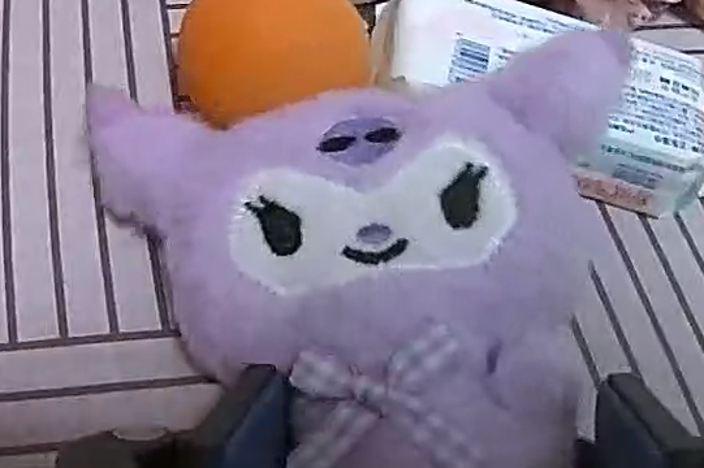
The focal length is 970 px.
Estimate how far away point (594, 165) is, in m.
0.225
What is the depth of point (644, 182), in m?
0.227
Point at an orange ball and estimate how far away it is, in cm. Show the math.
Pixel: (266, 37)
Opposite edges: (177, 65), (357, 10)
Size in the image = √((357 - 177)² + (65 - 10)²) = 188 px
Real size ≈ 4.0 cm
Distance = focal length × real size / size in the image = 970 × 4.0 / 188 = 20.6 cm
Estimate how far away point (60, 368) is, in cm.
17.2
